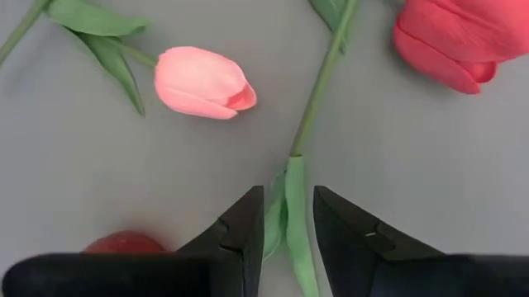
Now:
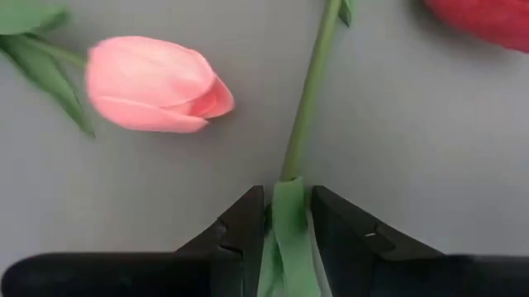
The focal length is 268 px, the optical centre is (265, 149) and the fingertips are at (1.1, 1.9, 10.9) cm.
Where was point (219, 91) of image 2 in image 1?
[247, 92]
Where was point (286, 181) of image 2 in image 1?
[294, 157]
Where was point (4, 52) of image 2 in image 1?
[86, 45]
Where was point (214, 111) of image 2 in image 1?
[242, 105]
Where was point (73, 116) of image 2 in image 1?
[131, 98]
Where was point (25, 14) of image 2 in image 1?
[114, 23]
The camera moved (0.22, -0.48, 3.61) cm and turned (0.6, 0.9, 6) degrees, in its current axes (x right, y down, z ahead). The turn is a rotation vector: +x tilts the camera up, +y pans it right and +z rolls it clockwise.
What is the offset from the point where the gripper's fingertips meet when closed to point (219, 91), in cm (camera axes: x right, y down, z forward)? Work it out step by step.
In image 1: (247, 92)
Lens distortion: small
Corrected for the turn = (247, 92) rotated by (-0.6, -0.9, -6) degrees = (237, 97)
Parallax in x = 237 - 219 = 18 px
Pixels from centre = 237 - 265 = -28 px
Depth = (focal length * move right - pixels from centre * move ahead) / parallax = (268 * 0.22 - (-28) * 3.61) / 18 = (58.96 - (-101.08)) / 18 = 160.04 / 18 = 8.9 cm
Right of the camera = (x - centre x) * depth / focal length = (219 - 265) * 8.9 / 268 = -1.5 cm
Down from the camera = (y - centre y) * depth / focal length = (91 - 149) * 8.9 / 268 = -1.9 cm
Offset = (right, down, depth) - fingertips = (-1.5, -1.9, 8.9) - (1.1, 1.9, 10.9) = (-2.6, -3.8, -2.0) cm
Between the fingers? no
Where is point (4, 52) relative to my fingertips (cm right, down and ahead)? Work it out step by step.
In image 1: (86, 45)
Lens distortion: small
Corrected for the turn = (86, 45) rotated by (-0.6, -0.9, -6) degrees = (71, 67)
Parallax in x = 71 - 4 = 67 px
Pixels from centre = 71 - 265 = -194 px
Depth = (focal length * move right - pixels from centre * move ahead) / parallax = (268 * 0.22 - (-194) * 3.61) / 67 = (58.96 - (-700.34)) / 67 = 759.3 / 67 = 11.3 cm
Right of the camera = (x - centre x) * depth / focal length = (4 - 265) * 11.3 / 268 = -11.0 cm
Down from the camera = (y - centre y) * depth / focal length = (52 - 149) * 11.3 / 268 = -4.1 cm
Offset = (right, down, depth) - fingertips = (-11.0, -4.1, 11.3) - (1.1, 1.9, 10.9) = (-12.1, -6.0, 0.4) cm
Between the fingers? no
